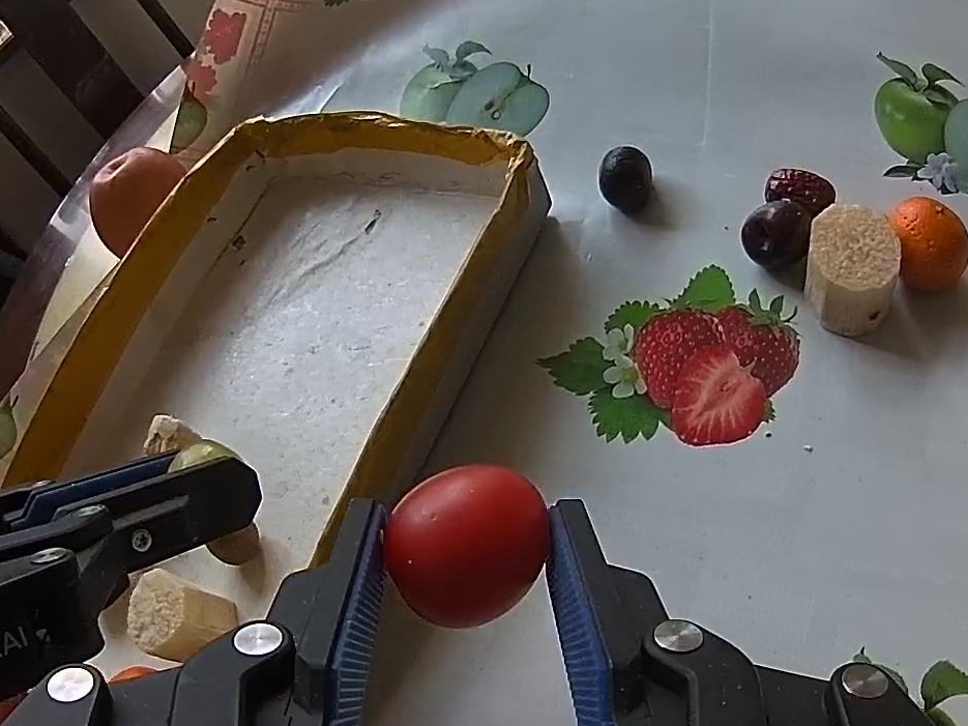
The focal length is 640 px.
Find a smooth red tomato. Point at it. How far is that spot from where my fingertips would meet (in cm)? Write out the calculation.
Where the fingertips would meet: pixel (465, 528), depth ≈ 12.9 cm
Smooth red tomato: pixel (465, 545), depth ≈ 10.9 cm
Forward = object depth − fingertip depth = 10.9 − 12.9 = -2.0 cm
Right of the fingertips ≈ 0.0 cm
Down from the fingertips ≈ -0.3 cm
Straight-line distance = √(forward² + right² + down²) = √((-2.0)² + 0.0² + (-0.3)²) = 2.0 cm
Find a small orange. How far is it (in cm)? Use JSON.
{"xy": [931, 232], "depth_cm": 17.8}
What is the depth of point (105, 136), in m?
1.069
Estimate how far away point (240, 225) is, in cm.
34.8
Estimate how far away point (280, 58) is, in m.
0.407
